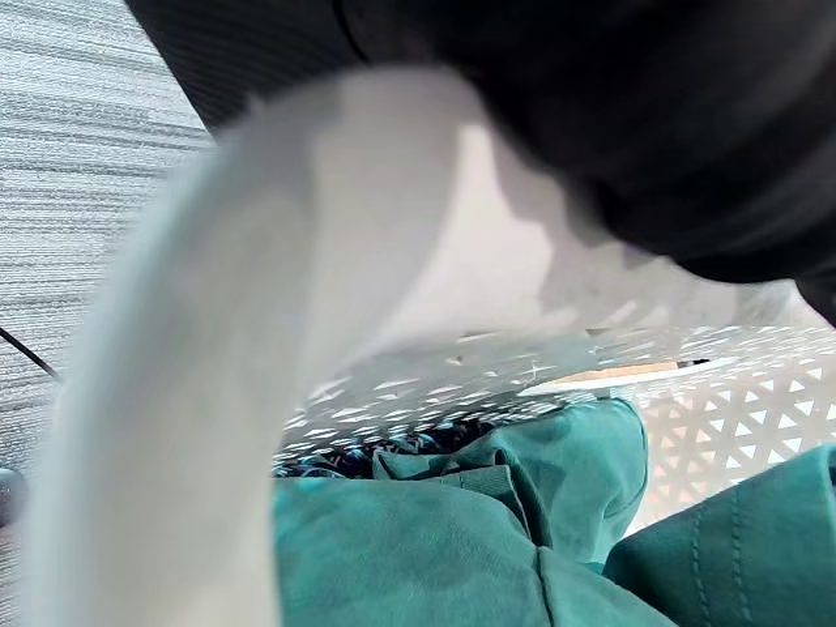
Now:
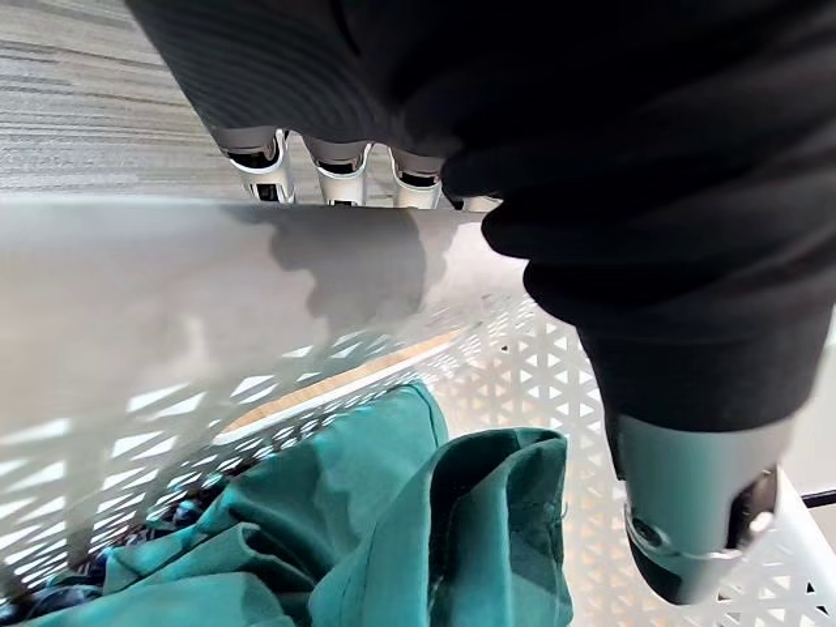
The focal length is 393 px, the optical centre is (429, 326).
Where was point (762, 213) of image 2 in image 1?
on the gripper
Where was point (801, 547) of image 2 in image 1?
out of view
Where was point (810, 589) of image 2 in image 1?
out of view
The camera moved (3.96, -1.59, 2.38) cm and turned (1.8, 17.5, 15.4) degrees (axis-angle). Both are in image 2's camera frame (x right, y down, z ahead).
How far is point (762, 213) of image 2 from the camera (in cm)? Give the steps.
Same point in image 1: it moves with the camera, so can't triangulate
Depth by eye ≈ 4.2 cm
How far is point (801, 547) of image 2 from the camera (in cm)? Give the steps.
Same point in image 1: out of view, so can't triangulate
Depth by eye ≈ 15.9 cm
